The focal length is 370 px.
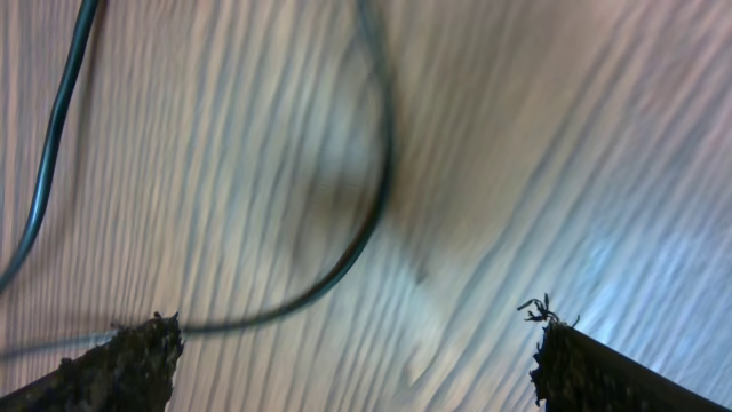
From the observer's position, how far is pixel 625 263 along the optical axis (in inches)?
5.85

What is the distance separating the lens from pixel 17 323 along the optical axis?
0.630ft

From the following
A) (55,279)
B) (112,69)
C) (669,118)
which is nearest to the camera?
(669,118)

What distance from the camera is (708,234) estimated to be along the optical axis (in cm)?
14.3

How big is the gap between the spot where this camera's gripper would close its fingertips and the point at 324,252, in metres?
0.071

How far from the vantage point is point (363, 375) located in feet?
0.570

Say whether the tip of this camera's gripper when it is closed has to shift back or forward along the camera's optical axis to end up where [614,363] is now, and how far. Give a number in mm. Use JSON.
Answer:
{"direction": "back", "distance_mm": 24}

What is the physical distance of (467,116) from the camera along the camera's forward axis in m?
0.144

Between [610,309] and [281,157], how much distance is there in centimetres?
15.1

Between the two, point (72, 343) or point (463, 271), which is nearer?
point (463, 271)

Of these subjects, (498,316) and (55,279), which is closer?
(498,316)

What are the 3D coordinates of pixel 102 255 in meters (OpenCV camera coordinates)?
(-0.125, 0.025, 0.177)

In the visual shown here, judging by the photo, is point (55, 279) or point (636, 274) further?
point (55, 279)

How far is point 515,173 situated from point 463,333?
0.240 ft

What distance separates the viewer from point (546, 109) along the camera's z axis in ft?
0.460

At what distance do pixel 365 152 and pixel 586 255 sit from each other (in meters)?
0.099

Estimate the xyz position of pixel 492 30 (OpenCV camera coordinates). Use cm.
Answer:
(4.8, -6.4, 13.6)

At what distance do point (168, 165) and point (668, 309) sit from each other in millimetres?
220

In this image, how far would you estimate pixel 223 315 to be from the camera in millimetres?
176

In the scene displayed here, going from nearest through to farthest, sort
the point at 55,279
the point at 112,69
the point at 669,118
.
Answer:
the point at 669,118
the point at 112,69
the point at 55,279

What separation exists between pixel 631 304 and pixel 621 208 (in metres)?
0.042

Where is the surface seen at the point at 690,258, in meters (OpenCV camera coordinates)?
(0.129, 0.021, 0.145)

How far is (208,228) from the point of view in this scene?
16.7 centimetres

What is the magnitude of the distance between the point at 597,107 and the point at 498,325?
96mm

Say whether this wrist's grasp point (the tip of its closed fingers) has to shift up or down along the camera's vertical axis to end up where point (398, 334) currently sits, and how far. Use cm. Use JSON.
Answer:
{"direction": "down", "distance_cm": 2.4}

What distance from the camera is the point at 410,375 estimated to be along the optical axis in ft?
0.561

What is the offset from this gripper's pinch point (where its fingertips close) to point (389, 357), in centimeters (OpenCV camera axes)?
(1.2, 3.6, 7.5)
